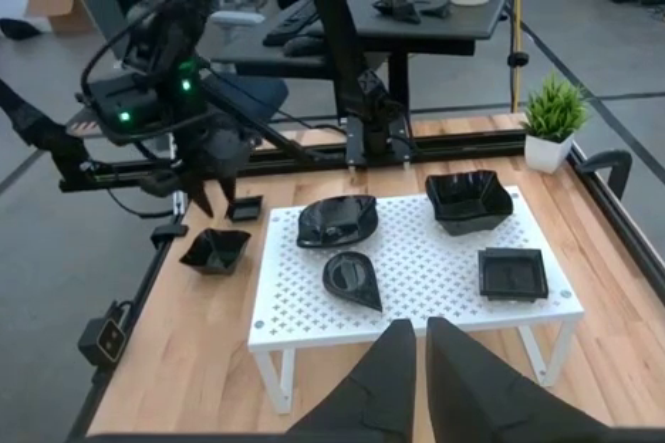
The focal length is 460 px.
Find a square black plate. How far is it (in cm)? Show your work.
Position in the image: (512, 267)
Edges: (479, 275), (544, 275)
Size in the image = 544 − 479 = 65 px
Physical size ≈ 6.3 cm
Distance from the camera = focal length × physical size / size in the image = 460 × 6.3 / 65 = 44.6 cm
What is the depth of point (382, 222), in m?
0.551
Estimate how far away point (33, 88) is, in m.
3.454
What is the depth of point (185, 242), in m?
0.761
